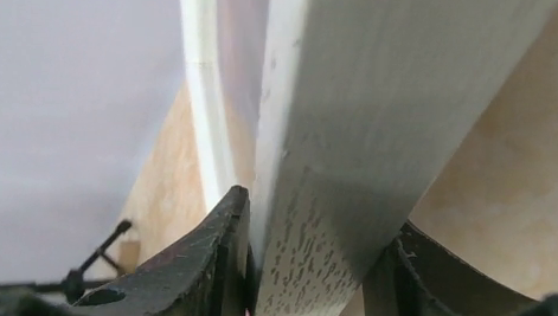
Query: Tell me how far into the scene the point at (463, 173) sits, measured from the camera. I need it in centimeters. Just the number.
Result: 24.9
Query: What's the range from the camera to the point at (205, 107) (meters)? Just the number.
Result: 0.379
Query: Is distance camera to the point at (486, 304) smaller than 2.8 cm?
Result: no
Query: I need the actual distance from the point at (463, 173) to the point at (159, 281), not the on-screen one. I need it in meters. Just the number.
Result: 0.199
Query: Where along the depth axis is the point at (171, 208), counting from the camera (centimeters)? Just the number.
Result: 63.1
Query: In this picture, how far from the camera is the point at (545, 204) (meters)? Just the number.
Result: 0.210
